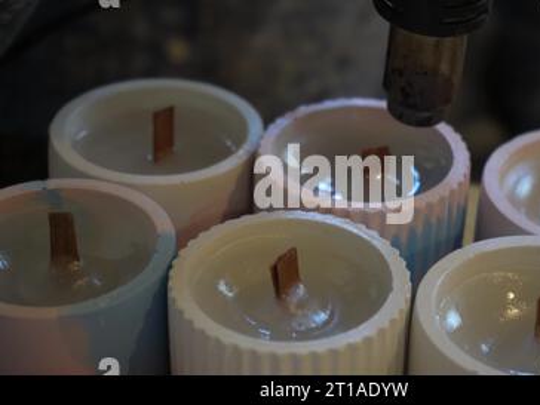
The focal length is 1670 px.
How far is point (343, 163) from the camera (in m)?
0.636
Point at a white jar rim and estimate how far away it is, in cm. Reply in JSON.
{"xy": [288, 347], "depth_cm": 51.7}
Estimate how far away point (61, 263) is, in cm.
57.4
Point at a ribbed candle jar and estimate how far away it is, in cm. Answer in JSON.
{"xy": [258, 321], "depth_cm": 55.7}
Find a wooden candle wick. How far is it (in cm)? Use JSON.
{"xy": [63, 242], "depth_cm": 57.4}
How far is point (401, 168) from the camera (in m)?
0.634
